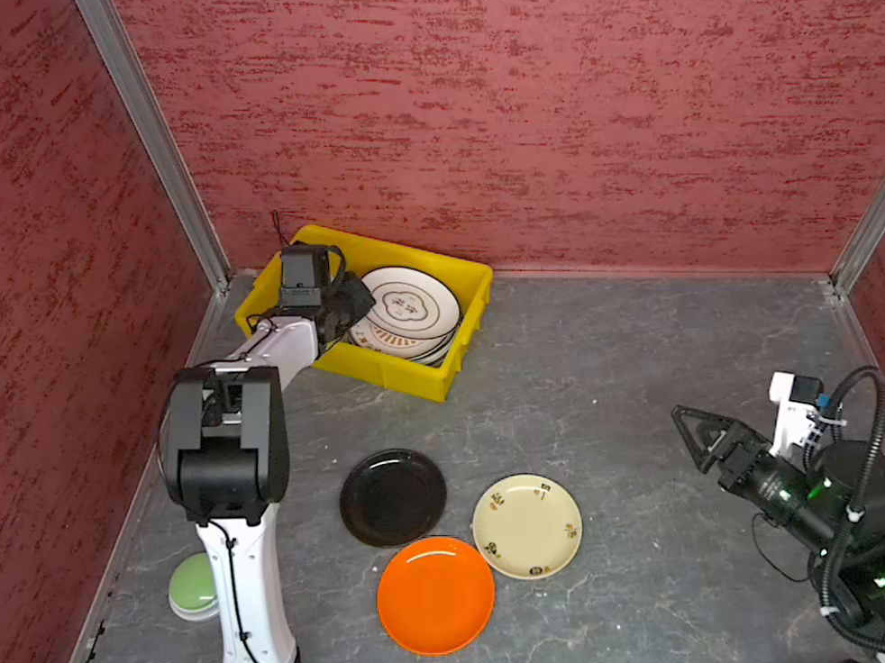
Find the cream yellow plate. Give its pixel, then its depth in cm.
(529, 526), 91.6 cm
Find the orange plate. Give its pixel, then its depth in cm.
(436, 597), 84.5 cm
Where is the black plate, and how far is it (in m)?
(392, 497), 0.925 m
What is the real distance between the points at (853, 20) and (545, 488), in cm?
79.3
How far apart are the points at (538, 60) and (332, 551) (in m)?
0.76
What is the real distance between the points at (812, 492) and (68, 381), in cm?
88.6
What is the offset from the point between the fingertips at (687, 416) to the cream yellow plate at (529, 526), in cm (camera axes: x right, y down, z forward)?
-17.6, 17.4, 16.1
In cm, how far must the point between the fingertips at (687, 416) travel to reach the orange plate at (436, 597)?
39.7
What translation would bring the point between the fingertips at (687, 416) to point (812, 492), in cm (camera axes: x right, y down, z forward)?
7.3, 5.1, -15.2
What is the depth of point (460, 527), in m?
0.93
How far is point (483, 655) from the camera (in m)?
0.81
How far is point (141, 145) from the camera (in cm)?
102.6
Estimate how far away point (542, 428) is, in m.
1.03
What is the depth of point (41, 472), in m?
0.80
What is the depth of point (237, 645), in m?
0.63
